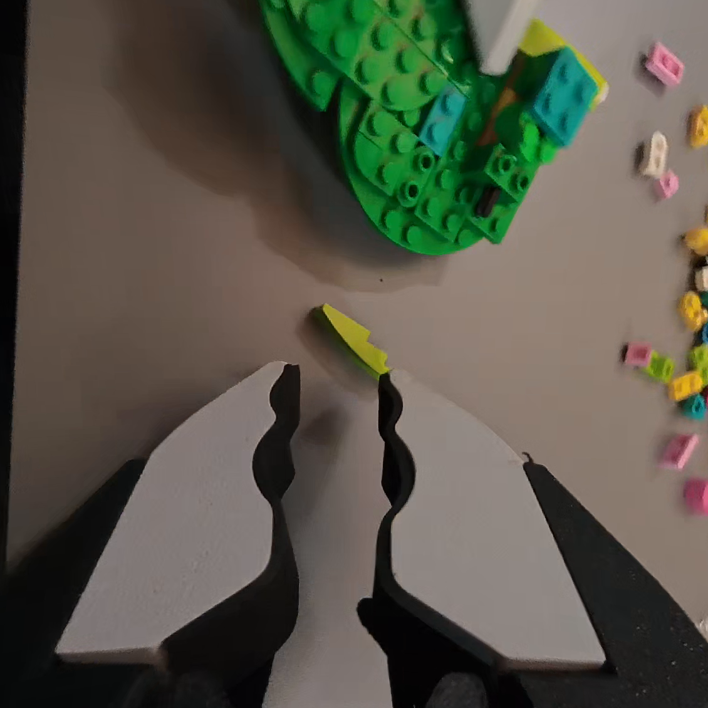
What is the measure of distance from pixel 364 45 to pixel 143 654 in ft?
0.423

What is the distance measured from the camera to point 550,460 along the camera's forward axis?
187mm

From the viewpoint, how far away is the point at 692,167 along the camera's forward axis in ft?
0.729

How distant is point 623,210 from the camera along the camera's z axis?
0.674 feet

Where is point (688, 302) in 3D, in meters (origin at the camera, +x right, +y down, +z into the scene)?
(0.135, -0.017, 0.215)

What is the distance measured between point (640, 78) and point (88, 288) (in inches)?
8.32

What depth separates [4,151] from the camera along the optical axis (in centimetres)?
22.3

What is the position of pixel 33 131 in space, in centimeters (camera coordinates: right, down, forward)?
(-7.6, -5.0, 12.3)

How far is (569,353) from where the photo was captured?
192 mm

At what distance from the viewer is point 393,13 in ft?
0.414

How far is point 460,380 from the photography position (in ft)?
0.563

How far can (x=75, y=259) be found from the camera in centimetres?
12.4

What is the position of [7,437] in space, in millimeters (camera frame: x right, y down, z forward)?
(-154, 40, 215)

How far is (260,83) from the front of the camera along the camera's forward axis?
0.147 metres
